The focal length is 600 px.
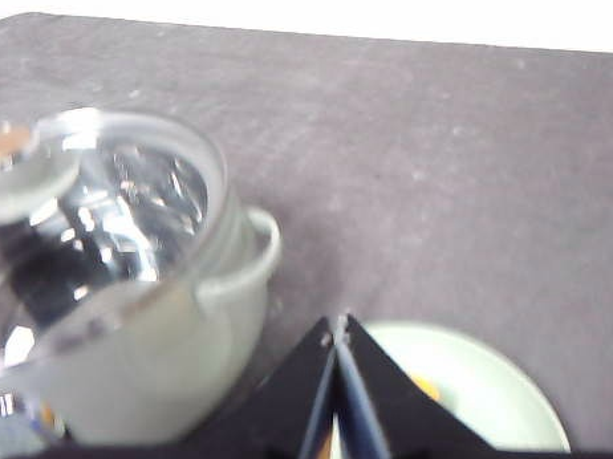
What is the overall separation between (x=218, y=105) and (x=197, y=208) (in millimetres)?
332

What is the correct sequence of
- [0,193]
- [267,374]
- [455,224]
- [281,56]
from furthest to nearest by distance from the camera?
[281,56] → [455,224] → [267,374] → [0,193]

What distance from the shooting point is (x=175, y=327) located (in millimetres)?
337

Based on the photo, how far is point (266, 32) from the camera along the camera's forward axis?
0.87 metres

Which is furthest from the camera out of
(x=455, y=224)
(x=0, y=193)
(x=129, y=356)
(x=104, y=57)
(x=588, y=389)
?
(x=104, y=57)

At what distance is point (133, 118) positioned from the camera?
45.7 cm

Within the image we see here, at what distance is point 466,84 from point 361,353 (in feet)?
2.06

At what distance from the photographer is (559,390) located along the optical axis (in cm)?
38.9

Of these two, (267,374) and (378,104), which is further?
(378,104)

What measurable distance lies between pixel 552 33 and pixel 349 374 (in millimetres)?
713

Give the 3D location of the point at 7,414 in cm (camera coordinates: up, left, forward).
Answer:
(-9.4, 15.1, 31.4)

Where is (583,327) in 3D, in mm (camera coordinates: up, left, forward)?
(-70, -197, 420)

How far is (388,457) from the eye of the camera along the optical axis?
77mm

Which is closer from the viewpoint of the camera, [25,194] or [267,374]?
[25,194]

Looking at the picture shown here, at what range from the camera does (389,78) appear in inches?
28.22

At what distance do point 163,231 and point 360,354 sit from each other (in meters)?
0.38

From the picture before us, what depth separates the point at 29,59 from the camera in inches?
36.33

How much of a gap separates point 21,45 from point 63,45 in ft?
0.26

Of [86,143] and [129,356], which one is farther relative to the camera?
[86,143]

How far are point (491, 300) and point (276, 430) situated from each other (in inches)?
15.61

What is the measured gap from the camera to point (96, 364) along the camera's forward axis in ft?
1.04

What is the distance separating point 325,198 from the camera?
1.880ft

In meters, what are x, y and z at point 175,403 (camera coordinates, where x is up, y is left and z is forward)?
(-0.104, 0.078, 0.365)
